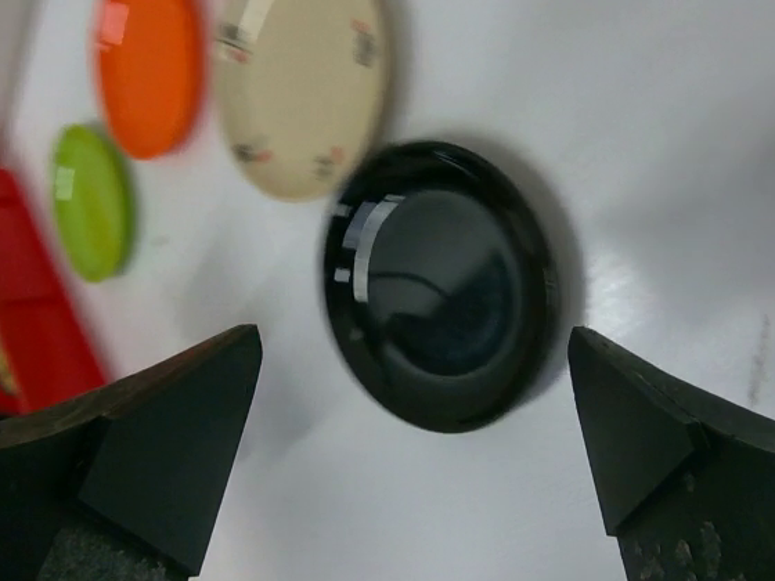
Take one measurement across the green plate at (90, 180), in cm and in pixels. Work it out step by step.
True size ≈ 14.3 cm
Edges: (87, 128), (99, 281)
Size in pixels = √((99 − 87)² + (281 − 128)²) = 153 px
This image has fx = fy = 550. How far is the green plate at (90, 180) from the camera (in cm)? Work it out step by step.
Depth = focal length × true size ÷ size in pixels = 550 × 14.3 ÷ 153 = 51.4 cm
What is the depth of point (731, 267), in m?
0.207
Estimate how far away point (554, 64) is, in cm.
23.7
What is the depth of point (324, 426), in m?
0.365
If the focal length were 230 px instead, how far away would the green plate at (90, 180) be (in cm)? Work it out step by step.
Depth = focal length × true size ÷ size in pixels = 230 × 14.3 ÷ 153 = 21.5 cm
